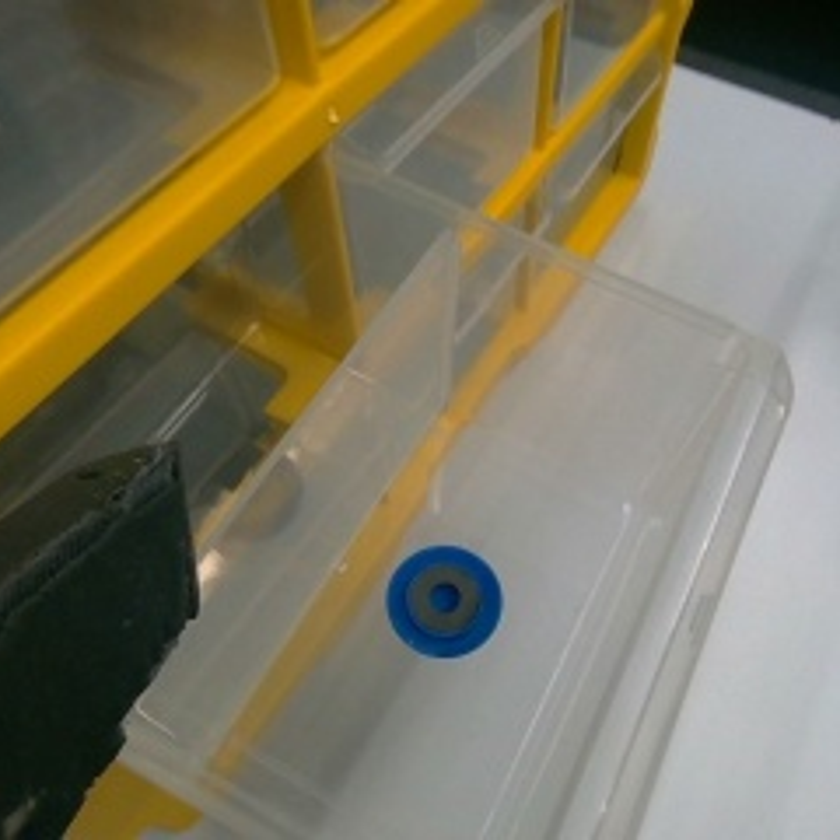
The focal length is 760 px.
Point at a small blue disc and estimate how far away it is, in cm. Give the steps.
Location: (442, 600)
Opposite edges: (386, 602), (502, 602)
Size in the image = 502 - 386 = 116 px
True size ~ 2.9 cm
Distance from the camera = focal length * true size / size in the image = 760 * 2.9 / 116 = 19.0 cm
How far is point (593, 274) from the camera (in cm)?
15.7
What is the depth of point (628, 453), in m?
0.202
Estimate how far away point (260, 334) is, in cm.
23.6
